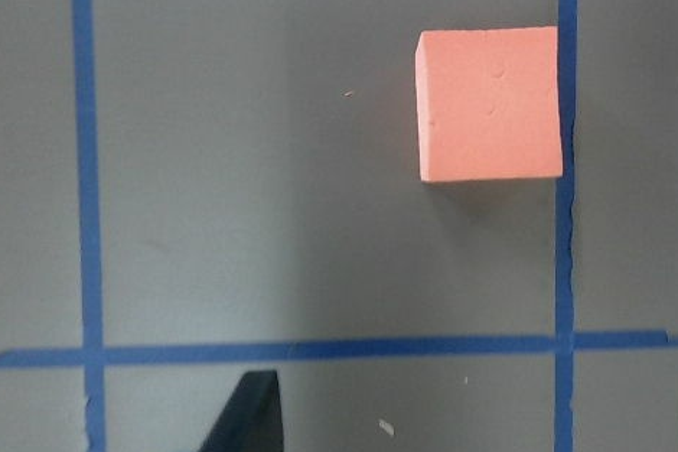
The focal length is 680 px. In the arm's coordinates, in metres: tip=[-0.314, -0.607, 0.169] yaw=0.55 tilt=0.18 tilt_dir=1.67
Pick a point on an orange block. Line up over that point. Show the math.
Orange block: pixel (483, 81)
Where the gripper would land: (435, 283)
Error right in the picture ≈ 0.019 m
Error up in the picture ≈ 0.094 m
Picture right, in the arm's axes = (cos(yaw), sin(yaw)) = (cos(0.55), sin(0.55)) = (0.853, 0.523)
Picture up, in the arm's axes = (-sin(yaw), cos(yaw)) = (-0.523, 0.853)
Move = error right * picture right + error up * picture up = 0.019 * (0.853, 0.523) + 0.094 * (-0.523, 0.853) = (-0.033, 0.090) m
Target = tip + move = (-0.314, -0.607) + (-0.033, 0.090) = (-0.347, -0.517) m
Length of the move = sqrt((-0.033)^2 + 0.090^2) = 0.096 m
Lined up before the move (within 0.02 m)? 0.096 >= 0.02, so no
